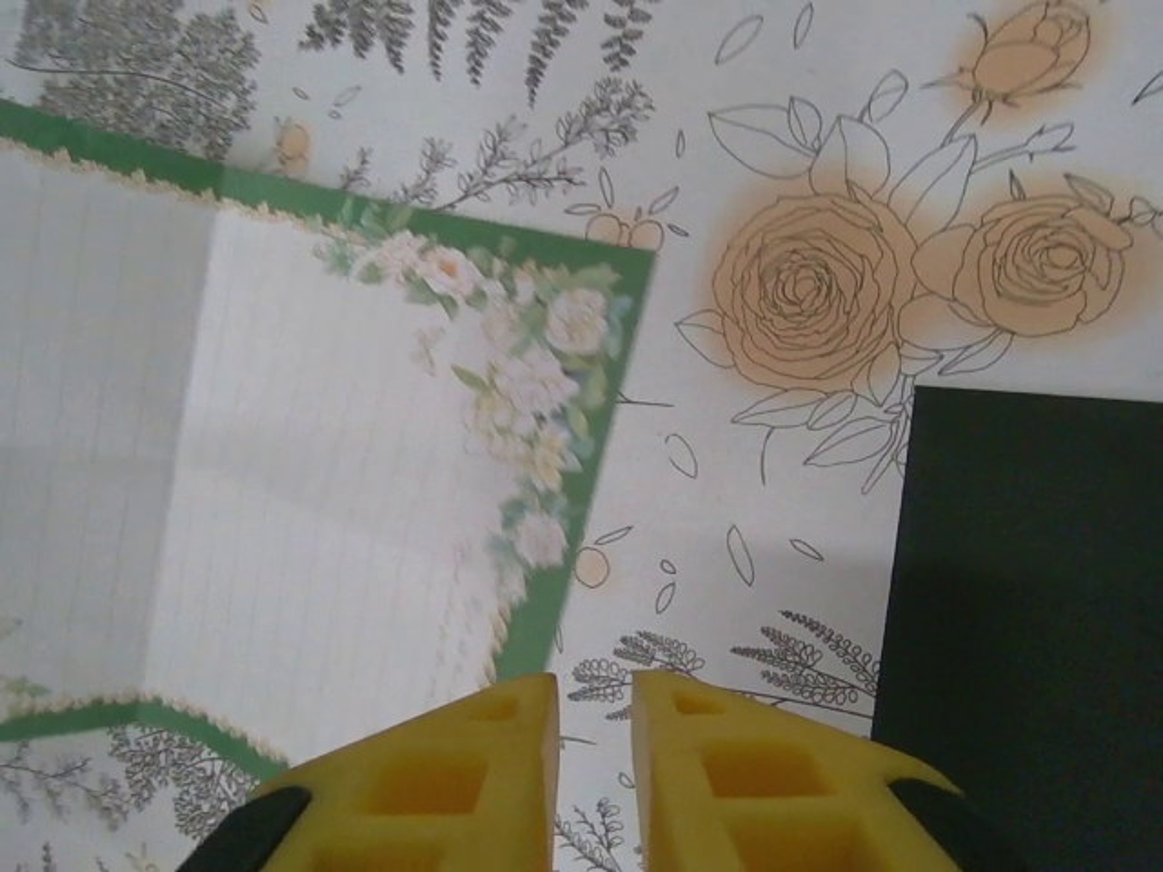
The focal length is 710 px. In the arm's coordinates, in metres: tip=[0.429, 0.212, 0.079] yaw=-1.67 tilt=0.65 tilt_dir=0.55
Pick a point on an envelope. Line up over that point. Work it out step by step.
Envelope: at (1027, 582)
Where the gripper would land: (718, 617)
Error right in the image ~ 0.057 m
Error up in the image ~ 0.010 m
Image right, in the arm's axes = (cos(yaw), sin(yaw)) = (cos(-1.67), sin(-1.67)) = (-0.099, -0.995)
Image up, in the arm's axes = (-sin(yaw), cos(yaw)) = (0.995, -0.099)
Move = error right * image right + error up * image up = 0.057 * (-0.099, -0.995) + 0.010 * (0.995, -0.099) = (0.004, -0.058) m
Goal = tip + move = (0.429, 0.212) + (0.004, -0.058) = (0.433, 0.154) m
Distance to move = sqrt(0.004**2 + (-0.058)**2) = 0.058 m
Lined up before the move (within 0.02 m)? 0.058 >= 0.02, so no
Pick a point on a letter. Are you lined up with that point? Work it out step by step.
Letter: at (328, 473)
Where the gripper would land: (718, 617)
Error right in the image ~ -0.109 m
Error up in the image ~ 0.033 m
Image right, in the arm's axes = (cos(yaw), sin(yaw)) = (cos(-1.67), sin(-1.67)) = (-0.099, -0.995)
Image up, in the arm's axes = (-sin(yaw), cos(yaw)) = (0.995, -0.099)
Move = error right * image right + error up * image up = -0.109 * (-0.099, -0.995) + 0.033 * (0.995, -0.099) = (0.044, 0.105) m
Goal = tip + move = (0.429, 0.212) + (0.044, 0.105) = (0.473, 0.317) m
Distance to move = sqrt(0.044**2 + 0.105**2) = 0.114 m
Lined up (within 0.02 m)? 0.114 >= 0.02, so no
